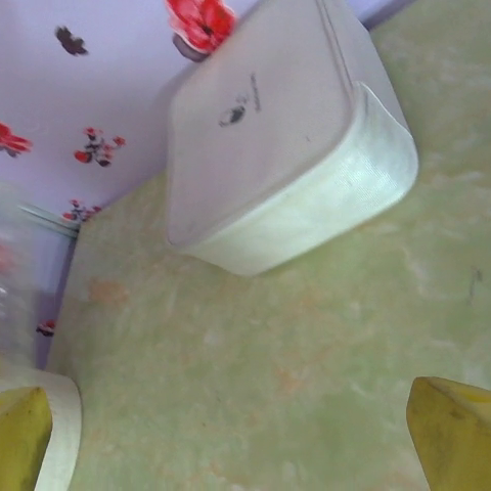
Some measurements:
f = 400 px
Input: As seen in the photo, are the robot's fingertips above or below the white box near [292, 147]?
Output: below
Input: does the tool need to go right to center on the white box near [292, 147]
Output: yep
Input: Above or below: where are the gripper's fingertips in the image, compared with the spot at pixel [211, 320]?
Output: below
